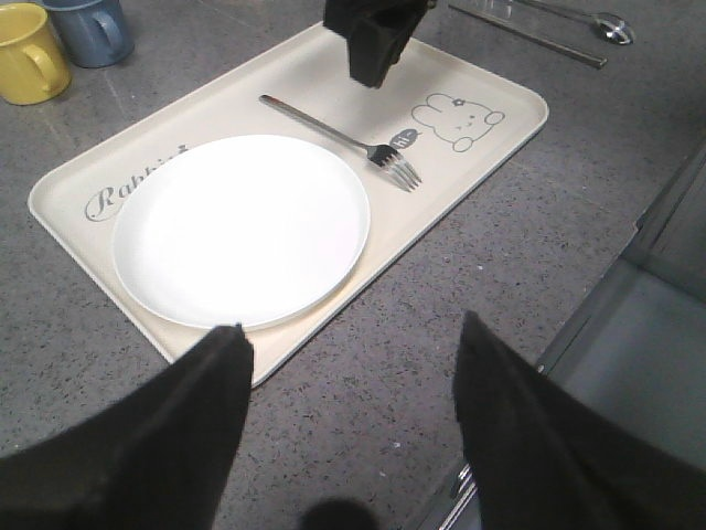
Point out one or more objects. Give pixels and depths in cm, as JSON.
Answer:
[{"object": "tray", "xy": [498, 144], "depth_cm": 45.8}, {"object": "chopsticks", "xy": [528, 34], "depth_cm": 56.3}]

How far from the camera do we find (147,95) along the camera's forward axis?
530mm

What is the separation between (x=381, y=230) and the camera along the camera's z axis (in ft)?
1.323

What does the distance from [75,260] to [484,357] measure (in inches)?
13.97

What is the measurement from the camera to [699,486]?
65 millimetres

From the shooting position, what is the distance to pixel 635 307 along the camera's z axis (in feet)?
4.147

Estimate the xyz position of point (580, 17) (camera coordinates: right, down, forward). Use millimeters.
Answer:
(241, -238, 580)

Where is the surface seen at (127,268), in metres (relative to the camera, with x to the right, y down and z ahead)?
(-0.155, 0.019, 0.372)

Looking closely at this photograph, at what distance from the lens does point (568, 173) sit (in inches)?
17.14

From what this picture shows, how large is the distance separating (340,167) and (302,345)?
14.6cm

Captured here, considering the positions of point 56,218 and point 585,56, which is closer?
point 56,218

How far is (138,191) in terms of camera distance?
412 millimetres

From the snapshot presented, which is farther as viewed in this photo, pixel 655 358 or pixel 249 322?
pixel 655 358

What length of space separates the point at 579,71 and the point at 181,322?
0.428 metres

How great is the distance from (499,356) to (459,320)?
256 millimetres

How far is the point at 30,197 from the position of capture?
42.6cm

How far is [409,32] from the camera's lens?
0.399m

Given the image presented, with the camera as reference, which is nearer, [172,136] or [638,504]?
[638,504]
